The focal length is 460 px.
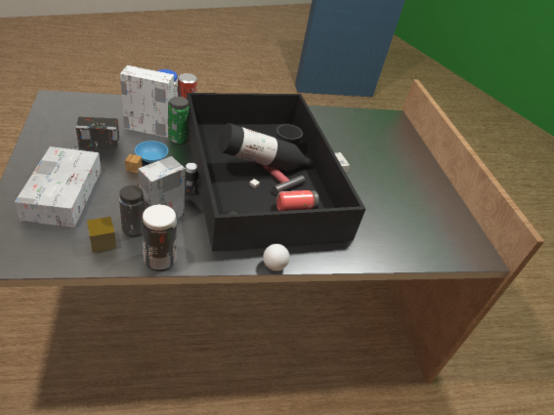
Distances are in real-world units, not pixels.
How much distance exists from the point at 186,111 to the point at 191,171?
10.27 inches

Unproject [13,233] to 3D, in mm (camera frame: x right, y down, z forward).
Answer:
(-653, 65, 1119)

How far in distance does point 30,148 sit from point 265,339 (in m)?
1.042

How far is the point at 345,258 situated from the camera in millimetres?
1241

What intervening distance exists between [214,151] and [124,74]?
357mm

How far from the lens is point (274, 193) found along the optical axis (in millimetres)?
1389

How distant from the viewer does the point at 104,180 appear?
1318 mm

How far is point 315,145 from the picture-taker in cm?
150.8

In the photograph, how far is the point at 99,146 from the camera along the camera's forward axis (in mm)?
1421

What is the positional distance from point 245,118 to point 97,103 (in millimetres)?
523

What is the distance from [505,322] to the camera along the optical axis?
200.0 centimetres

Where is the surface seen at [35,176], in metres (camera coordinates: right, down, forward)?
(-0.631, -0.082, 1.187)

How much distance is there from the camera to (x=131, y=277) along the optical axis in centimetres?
108.1

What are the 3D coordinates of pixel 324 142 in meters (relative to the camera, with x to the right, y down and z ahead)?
(0.147, -0.202, 1.430)

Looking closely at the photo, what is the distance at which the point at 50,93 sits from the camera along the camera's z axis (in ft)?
5.277

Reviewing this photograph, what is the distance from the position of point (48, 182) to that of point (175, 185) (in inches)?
13.19

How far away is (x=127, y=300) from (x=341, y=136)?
3.376 feet

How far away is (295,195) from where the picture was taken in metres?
1.304
